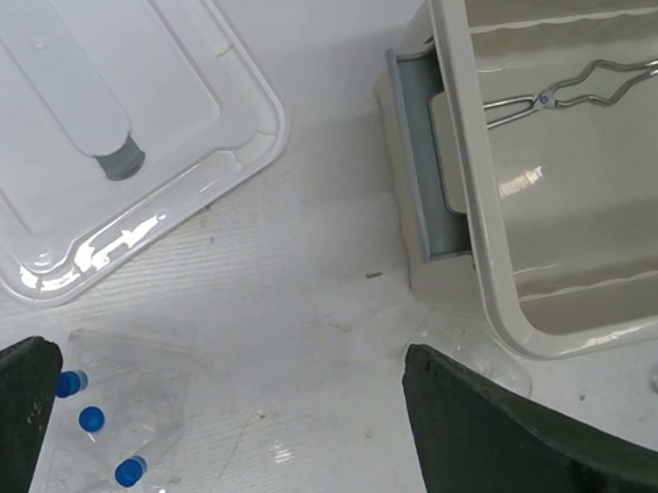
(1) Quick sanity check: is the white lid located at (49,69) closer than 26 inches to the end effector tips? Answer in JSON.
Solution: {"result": true}
